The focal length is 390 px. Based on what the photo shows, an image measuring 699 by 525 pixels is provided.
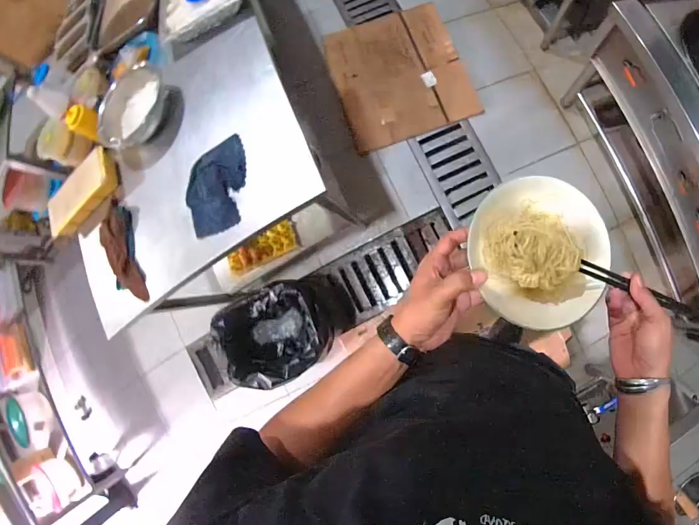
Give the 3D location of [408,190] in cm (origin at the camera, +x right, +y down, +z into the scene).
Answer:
(21.9, -27.6, 146.0)

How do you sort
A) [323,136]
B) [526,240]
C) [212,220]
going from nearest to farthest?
[526,240] < [212,220] < [323,136]

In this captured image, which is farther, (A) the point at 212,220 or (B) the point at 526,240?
(A) the point at 212,220

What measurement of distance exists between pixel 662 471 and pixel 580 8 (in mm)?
1475

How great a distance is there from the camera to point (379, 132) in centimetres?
146.8

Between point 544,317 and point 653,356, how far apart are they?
13.7 centimetres

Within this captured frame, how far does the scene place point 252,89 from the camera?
79.6 cm

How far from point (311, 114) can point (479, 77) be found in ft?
2.326

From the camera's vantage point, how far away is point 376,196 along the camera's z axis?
1470 mm

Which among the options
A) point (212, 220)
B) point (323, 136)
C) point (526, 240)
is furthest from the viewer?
point (323, 136)

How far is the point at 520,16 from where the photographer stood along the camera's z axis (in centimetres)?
135.2

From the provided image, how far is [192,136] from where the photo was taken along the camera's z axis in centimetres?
80.1

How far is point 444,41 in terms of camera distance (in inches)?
56.20

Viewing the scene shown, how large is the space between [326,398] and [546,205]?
1.117 feet

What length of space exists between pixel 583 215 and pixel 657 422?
0.865 feet

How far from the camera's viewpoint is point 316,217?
139.0 cm

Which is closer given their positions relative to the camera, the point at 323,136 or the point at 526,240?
the point at 526,240

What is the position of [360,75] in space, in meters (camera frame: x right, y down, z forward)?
(0.004, -0.769, 1.489)

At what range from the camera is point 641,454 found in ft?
0.981

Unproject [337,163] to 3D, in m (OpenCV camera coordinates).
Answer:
(-0.059, -0.389, 1.520)

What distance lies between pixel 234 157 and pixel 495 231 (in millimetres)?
576

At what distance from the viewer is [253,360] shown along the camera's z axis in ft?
4.041
